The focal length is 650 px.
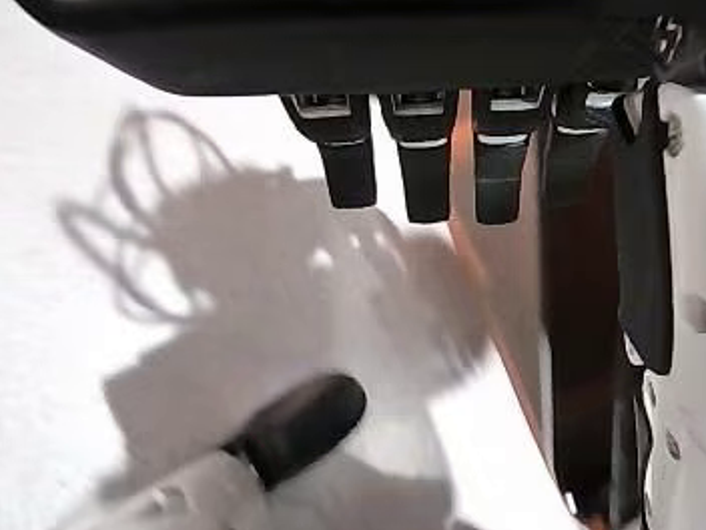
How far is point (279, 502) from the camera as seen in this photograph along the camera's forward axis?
0.570 metres

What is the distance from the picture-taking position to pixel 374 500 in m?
0.577

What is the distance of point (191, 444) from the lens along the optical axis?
1.868 feet

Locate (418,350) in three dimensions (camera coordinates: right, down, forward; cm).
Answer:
(5.9, 7.7, 58.9)

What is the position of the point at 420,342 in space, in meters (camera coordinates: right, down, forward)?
(0.061, 0.070, 0.590)

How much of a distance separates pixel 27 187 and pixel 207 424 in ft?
0.782

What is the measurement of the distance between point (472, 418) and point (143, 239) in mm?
323

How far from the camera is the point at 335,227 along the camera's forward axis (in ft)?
1.938

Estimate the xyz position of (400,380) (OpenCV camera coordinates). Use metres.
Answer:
(0.042, 0.103, 0.585)

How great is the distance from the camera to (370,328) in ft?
1.924

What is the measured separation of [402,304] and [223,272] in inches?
6.14

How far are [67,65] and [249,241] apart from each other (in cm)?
20.2

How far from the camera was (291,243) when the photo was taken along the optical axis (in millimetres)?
585

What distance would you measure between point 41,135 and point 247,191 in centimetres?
16.3

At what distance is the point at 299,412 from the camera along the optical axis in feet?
1.755

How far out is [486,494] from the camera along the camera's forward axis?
585mm

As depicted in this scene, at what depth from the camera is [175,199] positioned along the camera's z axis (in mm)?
577

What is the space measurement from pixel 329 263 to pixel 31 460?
0.279 meters
